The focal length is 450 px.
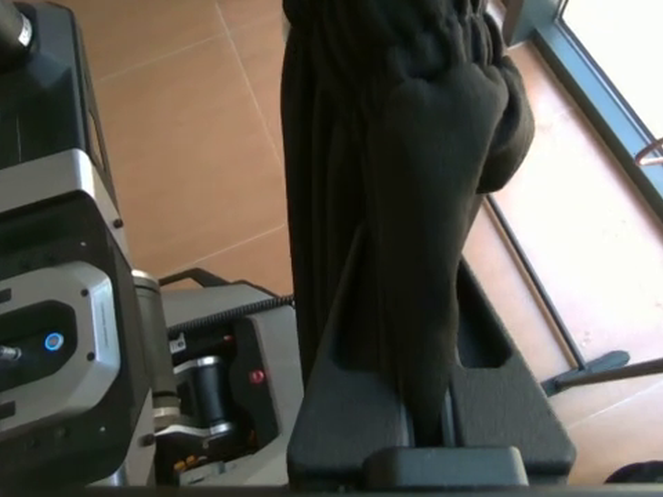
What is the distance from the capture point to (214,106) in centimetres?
160.9

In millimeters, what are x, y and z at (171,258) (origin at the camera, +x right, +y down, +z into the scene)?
(-491, 32, 1429)

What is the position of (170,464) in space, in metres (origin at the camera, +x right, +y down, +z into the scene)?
(-0.367, 0.497, 1.050)

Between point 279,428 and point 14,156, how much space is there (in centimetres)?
72.5

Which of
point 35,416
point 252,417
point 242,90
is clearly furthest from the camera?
point 242,90

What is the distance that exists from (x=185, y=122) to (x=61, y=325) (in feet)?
4.245

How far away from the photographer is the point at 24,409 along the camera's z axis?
41.2 cm

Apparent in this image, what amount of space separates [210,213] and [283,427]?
2.470ft

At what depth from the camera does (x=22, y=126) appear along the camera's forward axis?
0.504m

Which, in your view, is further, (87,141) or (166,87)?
(166,87)

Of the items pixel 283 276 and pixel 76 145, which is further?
pixel 283 276

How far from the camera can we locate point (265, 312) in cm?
108.3

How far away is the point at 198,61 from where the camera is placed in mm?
1694

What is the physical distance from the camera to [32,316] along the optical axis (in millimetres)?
449

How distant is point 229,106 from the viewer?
1597 mm

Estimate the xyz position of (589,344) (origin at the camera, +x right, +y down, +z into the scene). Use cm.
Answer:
(70.5, 26.3, 116.0)

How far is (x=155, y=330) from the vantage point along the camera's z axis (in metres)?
0.551

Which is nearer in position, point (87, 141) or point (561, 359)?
point (87, 141)

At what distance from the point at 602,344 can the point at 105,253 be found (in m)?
1.209

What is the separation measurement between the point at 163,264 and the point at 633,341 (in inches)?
54.33

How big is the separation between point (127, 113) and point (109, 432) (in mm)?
1497

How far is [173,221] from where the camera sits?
4.839 ft

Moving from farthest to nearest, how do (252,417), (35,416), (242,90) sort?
(242,90) → (252,417) → (35,416)
